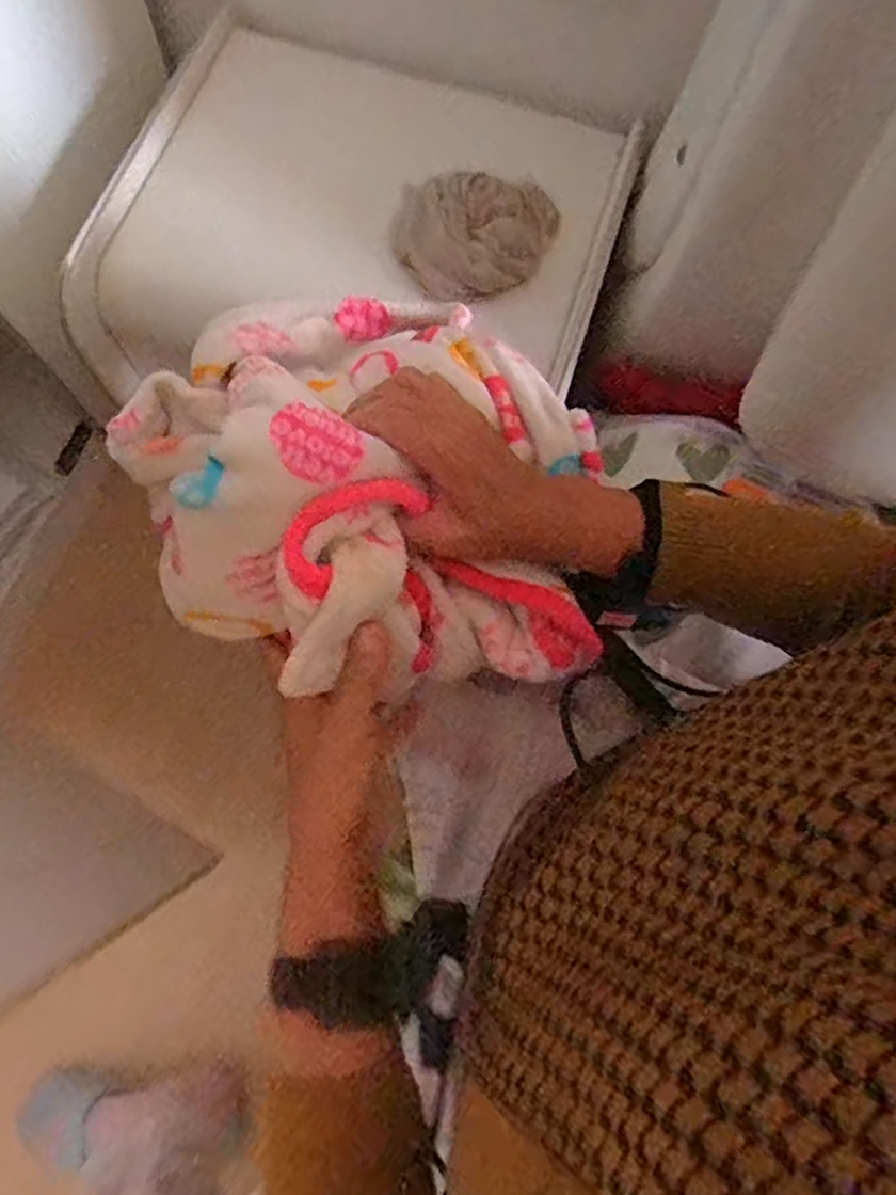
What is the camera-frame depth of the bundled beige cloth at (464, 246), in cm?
69.5
